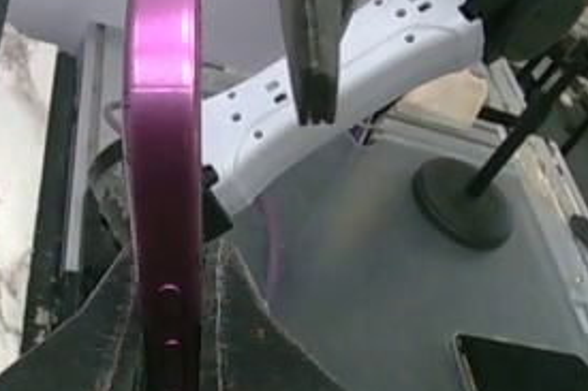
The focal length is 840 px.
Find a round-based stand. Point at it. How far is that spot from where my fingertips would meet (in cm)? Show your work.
Where the fingertips would meet: at (185, 262), depth ~ 14.9 cm
Round-based stand: at (480, 221), depth ~ 83.3 cm
Ahead = object depth - fingertip depth = 83.3 - 14.9 = 68.4 cm
Right of the fingertips ~ 26.2 cm
Down from the fingertips ~ 4.6 cm
Total distance = sqrt(ahead**2 + right**2 + down**2) = sqrt(68.4**2 + 26.2**2 + 4.6**2) = 73.4 cm
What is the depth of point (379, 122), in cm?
89.0
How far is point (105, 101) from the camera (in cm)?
75.9
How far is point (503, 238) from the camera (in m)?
0.836
